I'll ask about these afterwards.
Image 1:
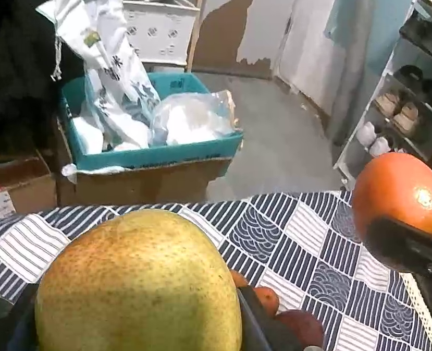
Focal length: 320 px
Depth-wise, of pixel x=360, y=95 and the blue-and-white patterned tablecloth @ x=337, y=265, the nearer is the blue-and-white patterned tablecloth @ x=337, y=265.
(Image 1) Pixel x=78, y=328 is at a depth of 70 mm.
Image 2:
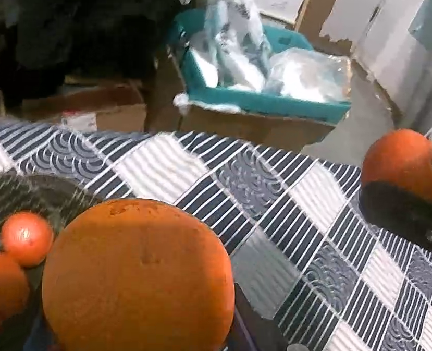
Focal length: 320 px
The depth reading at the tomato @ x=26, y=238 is 214 mm.
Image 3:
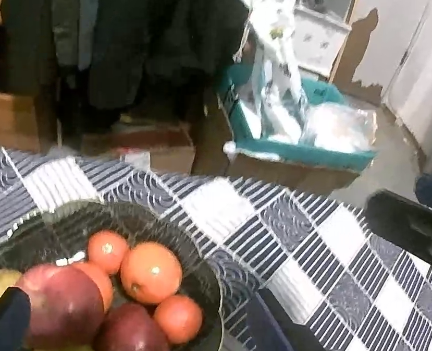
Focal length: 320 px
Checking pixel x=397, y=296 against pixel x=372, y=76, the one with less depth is pixel x=397, y=296.
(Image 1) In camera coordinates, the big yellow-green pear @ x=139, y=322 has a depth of 73 mm.
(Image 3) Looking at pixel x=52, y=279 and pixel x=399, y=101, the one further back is pixel x=399, y=101.
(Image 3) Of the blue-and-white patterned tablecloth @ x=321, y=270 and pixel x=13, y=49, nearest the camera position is the blue-and-white patterned tablecloth @ x=321, y=270.
